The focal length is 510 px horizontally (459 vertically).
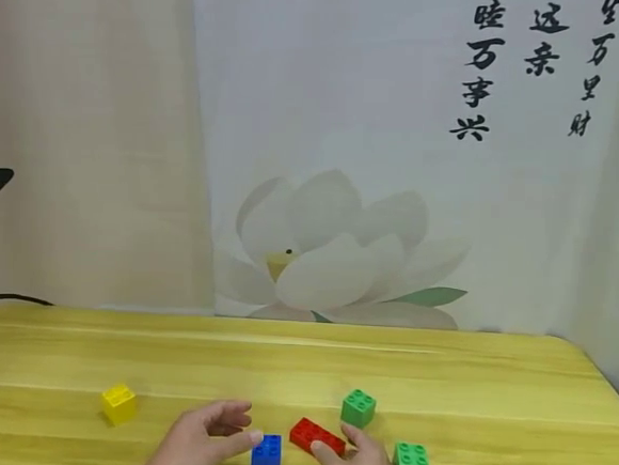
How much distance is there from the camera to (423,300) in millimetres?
887

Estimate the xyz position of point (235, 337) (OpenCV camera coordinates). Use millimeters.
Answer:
(-122, 185, 836)

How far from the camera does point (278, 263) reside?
820 millimetres

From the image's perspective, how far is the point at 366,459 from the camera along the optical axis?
560 millimetres

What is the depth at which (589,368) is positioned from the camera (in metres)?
0.85

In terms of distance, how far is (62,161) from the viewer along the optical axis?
0.69 m

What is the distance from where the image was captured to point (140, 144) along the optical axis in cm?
68.1

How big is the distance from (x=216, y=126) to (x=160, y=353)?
0.39 metres

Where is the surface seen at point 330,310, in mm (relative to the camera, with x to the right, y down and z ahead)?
(34, 144, 884)

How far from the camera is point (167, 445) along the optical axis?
50.0 cm

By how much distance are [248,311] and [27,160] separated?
0.44 meters

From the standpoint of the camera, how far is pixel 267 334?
85.7 cm

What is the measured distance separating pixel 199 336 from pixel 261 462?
0.30 meters

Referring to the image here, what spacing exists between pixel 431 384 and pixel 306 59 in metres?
0.54

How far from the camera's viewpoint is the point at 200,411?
0.54 meters

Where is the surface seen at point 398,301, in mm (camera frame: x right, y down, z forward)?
(146, 124, 884)

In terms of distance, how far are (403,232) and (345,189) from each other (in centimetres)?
12.4
